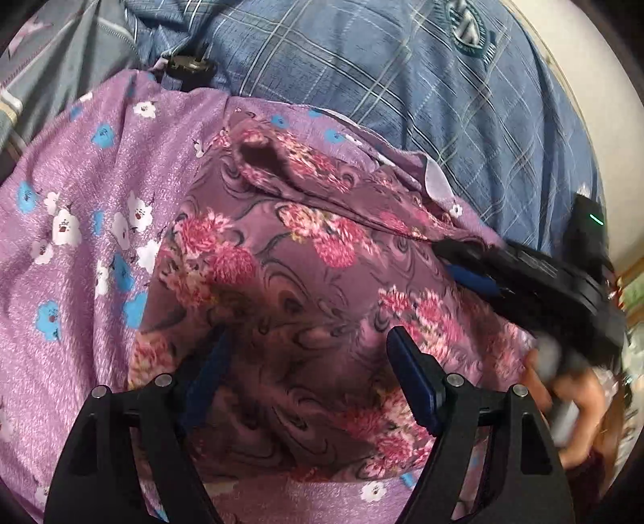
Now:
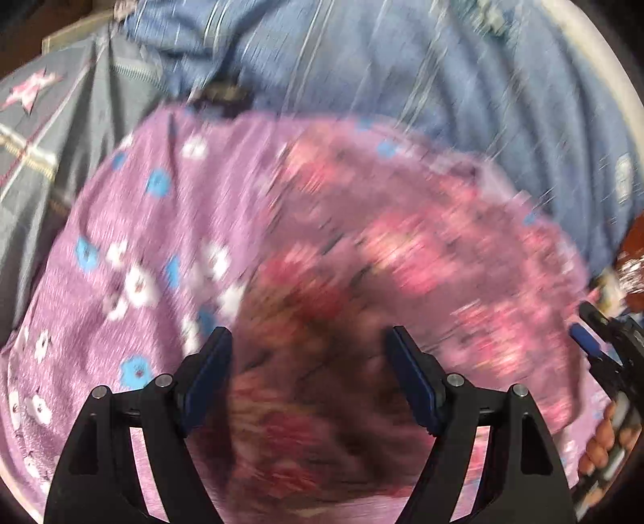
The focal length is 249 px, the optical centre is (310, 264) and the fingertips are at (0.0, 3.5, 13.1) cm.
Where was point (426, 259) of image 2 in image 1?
[347, 235]
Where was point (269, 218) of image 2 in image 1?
[195, 179]
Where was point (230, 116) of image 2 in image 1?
[188, 87]
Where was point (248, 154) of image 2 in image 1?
[196, 119]
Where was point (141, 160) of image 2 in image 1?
[95, 114]
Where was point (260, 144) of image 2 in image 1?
[209, 112]
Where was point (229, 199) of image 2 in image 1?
[167, 158]
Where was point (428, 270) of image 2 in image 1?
[349, 246]
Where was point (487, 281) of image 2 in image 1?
[414, 269]
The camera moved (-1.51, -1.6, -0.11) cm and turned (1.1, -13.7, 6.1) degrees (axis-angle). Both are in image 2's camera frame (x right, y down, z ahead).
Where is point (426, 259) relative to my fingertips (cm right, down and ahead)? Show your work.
Same point in image 1: (347, 235)
Lens distortion: small
Without the rotation = (347, 235) rotated by (-1.1, 13.7, -6.1) degrees = (408, 231)
Disparity in y = 231 - 259 = -28 px
Pixels from centre = 231 - 264 = -33 px
Depth = (focal length * move down - pixels from centre * move ahead) / disparity = (249 * (-1.6) - (-33) * (-0.11)) / (-28) = (-398.4 - 3.63) / (-28) = -402.03 / (-28) = 14.4 cm
Right of the camera: about 7.3 cm
Down from the camera: about -0.3 cm
From the fingertips = (right, down, depth) - fingertips = (7.3, -0.3, 14.4) - (0.0, 3.5, 13.1) = (7.3, -3.8, 1.3) cm
Between the fingers? no
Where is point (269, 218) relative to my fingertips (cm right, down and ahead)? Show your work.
Same point in image 1: (195, 179)
Lens distortion: too large to triangulate
Depth: about 15.6 cm
Right of the camera = (x - centre x) * depth / focal length = (269 - 310) * 15.6 / 249 = -2.6 cm
Down from the camera = (y - centre y) * depth / focal length = (218 - 264) * 15.6 / 249 = -2.9 cm
From the fingertips = (right, down, depth) - fingertips = (-2.6, -2.9, 15.6) - (0.0, 3.5, 13.1) = (-2.6, -6.4, 2.5) cm
Between the fingers? no
